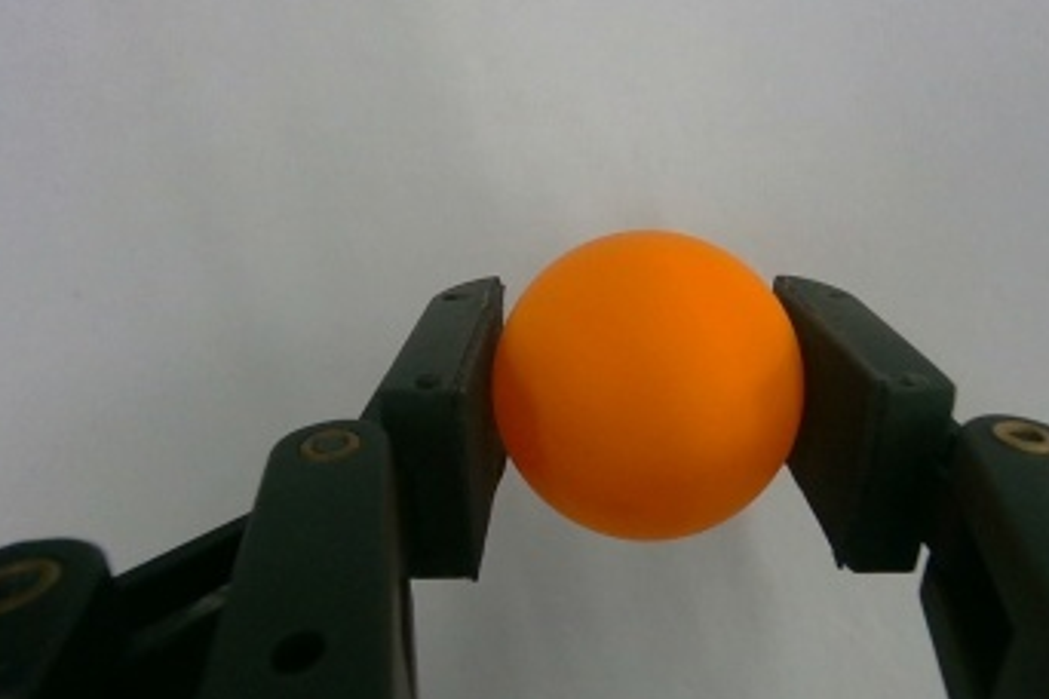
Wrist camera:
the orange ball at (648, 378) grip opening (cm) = 4
